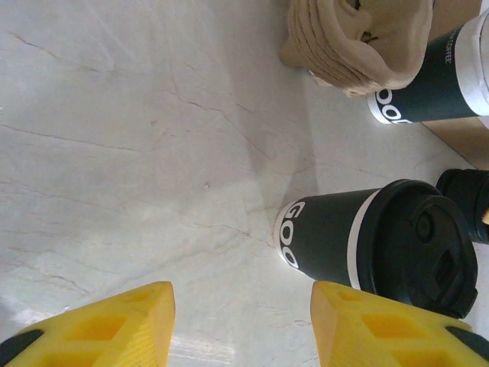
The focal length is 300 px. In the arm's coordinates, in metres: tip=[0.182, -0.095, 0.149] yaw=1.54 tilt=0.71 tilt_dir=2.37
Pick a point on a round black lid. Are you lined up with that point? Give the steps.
Round black lid: at (416, 260)
Where the gripper would land if lowered vertically: (144, 243)
Error right in the picture ≈ 0.112 m
Error up in the picture ≈ -0.003 m
Picture right, in the arm's axes = (cos(yaw), sin(yaw)) = (cos(1.54), sin(1.54)) = (0.031, 1.000)
Picture up, in the arm's axes = (-sin(yaw), cos(yaw)) = (-1.000, 0.031)
Move = error right × picture right + error up × picture up = 0.112 × (0.031, 1.000) + (-0.003) × (-1.000, 0.031) = (0.006, 0.112) m
Goal = tip + move = (0.182, -0.095) + (0.006, 0.112) = (0.188, 0.017) m
Length of the move = √(0.006² + 0.112²) = 0.112 m
Lined up (within 0.02 m)? 0.112 ≥ 0.02, so no
